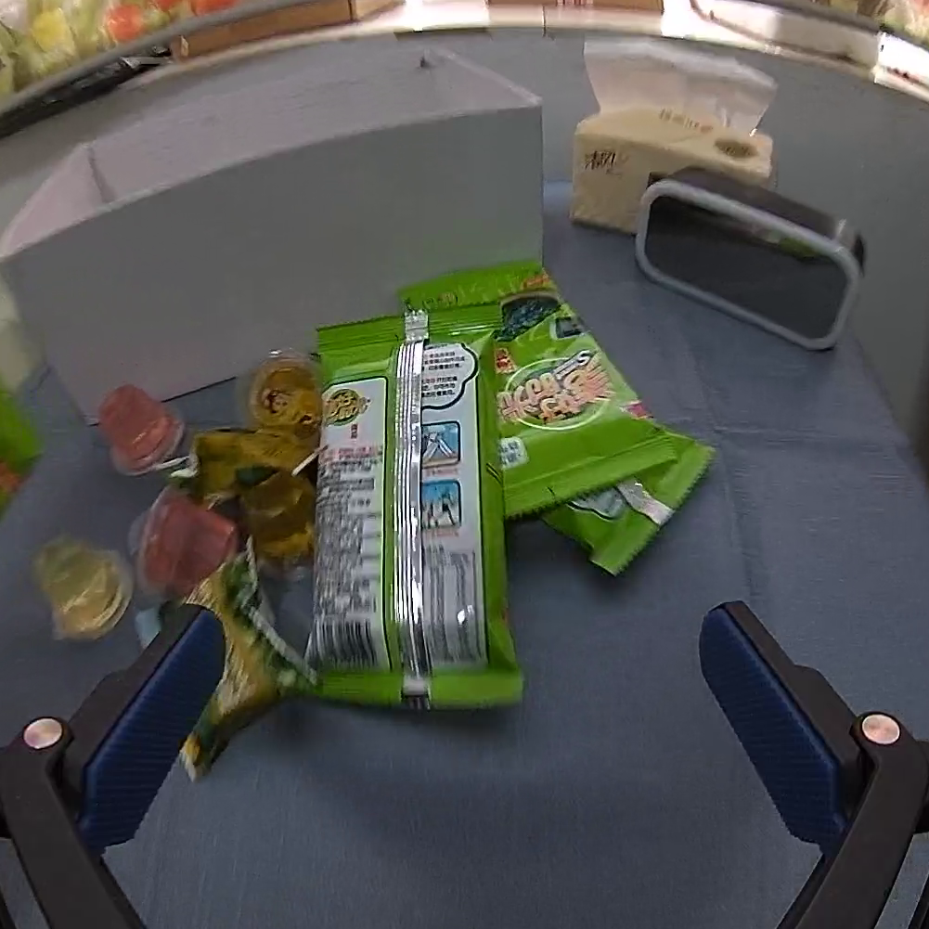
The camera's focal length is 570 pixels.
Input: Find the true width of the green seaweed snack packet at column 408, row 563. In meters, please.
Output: 0.068 m
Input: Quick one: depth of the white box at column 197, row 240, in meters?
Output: 0.240 m
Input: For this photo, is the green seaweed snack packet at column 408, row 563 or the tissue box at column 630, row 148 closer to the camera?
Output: the green seaweed snack packet
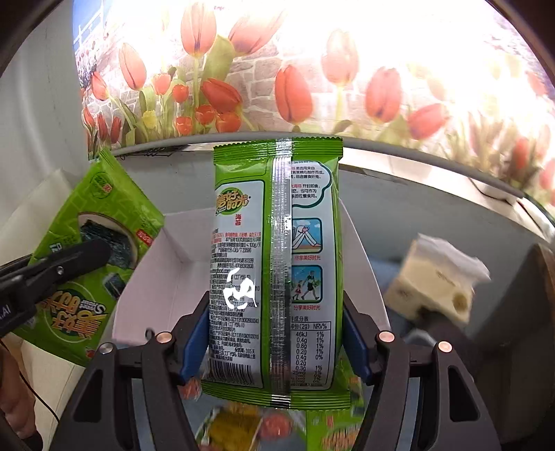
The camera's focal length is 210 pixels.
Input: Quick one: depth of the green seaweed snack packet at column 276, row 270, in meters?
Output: 0.094 m
